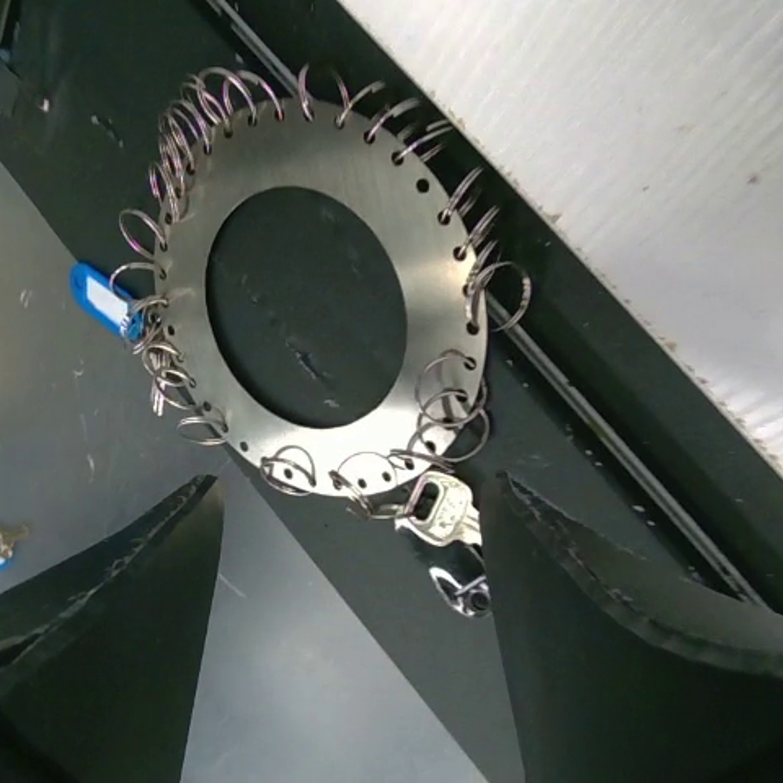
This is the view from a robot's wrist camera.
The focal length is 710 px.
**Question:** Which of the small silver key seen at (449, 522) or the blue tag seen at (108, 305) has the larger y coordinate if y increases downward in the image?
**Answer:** the small silver key

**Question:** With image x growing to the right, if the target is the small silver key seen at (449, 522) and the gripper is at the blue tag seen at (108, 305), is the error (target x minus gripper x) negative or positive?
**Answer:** positive

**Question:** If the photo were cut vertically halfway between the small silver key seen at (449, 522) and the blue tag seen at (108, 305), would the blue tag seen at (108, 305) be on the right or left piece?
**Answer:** left

